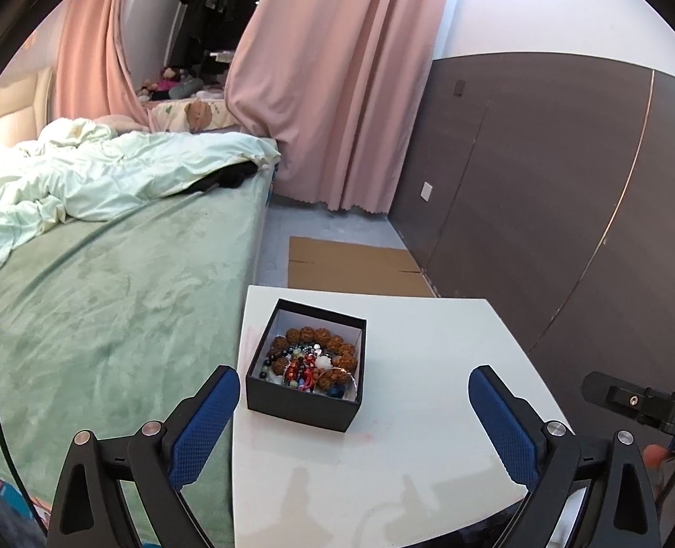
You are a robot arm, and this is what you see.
**depth of the spot at x=372, y=198
Answer in centimeters. A rough figure will do.**
180 cm.

**What's the depth of the spot at x=299, y=500 in this frame? Answer in centimeters. A rough figure will do.**
19 cm.

**Can you tell how much farther the camera is from the spot at x=392, y=96 than from the spot at x=154, y=305? Answer in centimeters. A rough figure will do.**
109 cm.

**Out of the spot at x=140, y=296 and the spot at x=286, y=141, which is closer in?**
The spot at x=140, y=296.

